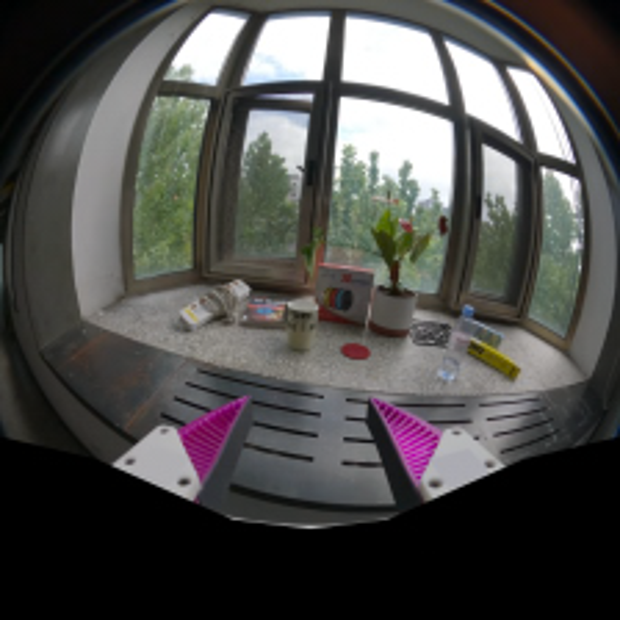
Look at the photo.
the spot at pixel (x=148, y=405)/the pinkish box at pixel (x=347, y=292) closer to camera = the spot at pixel (x=148, y=405)
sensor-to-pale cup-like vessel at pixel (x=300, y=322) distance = 0.668 m
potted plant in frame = yep
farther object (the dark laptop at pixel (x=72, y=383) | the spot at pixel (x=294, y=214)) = not in the image
